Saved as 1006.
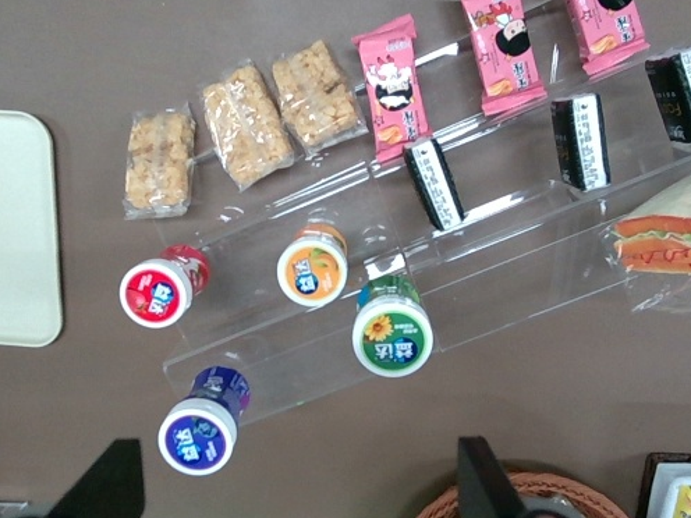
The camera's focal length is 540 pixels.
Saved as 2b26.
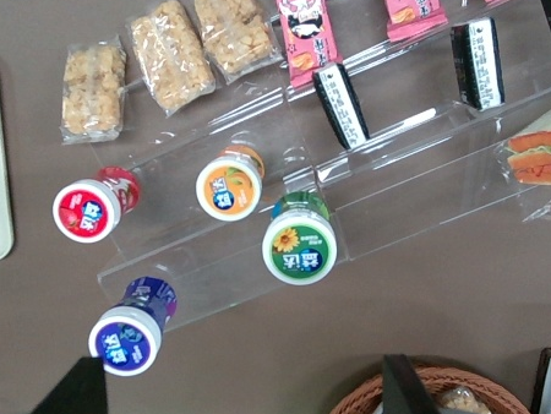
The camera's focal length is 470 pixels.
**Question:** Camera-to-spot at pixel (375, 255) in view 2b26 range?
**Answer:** Approx. 591 millimeters.

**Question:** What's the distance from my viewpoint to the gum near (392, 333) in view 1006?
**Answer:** Approx. 366 millimeters.

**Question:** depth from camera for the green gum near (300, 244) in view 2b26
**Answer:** Approx. 347 millimeters.

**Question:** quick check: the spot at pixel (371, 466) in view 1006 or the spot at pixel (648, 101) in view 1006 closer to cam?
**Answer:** The spot at pixel (648, 101) in view 1006.

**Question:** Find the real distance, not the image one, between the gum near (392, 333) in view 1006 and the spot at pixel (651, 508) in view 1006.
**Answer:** Approx. 473 millimeters.

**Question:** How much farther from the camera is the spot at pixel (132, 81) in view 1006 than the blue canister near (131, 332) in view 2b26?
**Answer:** 185 millimeters.

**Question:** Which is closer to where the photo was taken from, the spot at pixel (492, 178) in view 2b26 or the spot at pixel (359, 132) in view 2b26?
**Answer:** The spot at pixel (359, 132) in view 2b26.

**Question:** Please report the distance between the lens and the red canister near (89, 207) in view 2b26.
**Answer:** Approx. 412 millimeters.

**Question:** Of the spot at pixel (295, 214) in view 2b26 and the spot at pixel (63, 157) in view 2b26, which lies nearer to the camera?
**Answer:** The spot at pixel (295, 214) in view 2b26.

